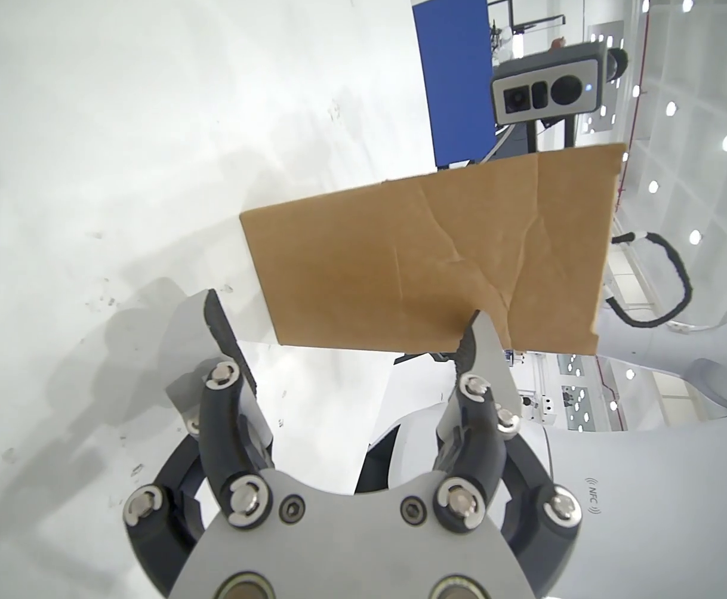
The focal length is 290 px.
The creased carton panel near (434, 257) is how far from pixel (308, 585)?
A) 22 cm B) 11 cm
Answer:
B
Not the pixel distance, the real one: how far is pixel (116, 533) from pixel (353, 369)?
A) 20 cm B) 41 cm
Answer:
A
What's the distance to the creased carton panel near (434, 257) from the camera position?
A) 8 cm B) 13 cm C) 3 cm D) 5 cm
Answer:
B
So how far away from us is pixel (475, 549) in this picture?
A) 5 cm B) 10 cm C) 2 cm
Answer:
A
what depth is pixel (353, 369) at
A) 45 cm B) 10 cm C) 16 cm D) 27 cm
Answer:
D
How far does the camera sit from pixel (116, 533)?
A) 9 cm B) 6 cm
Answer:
A
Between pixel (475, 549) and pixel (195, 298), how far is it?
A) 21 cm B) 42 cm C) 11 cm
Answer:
C
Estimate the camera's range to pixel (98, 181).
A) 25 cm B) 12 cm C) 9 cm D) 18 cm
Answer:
C
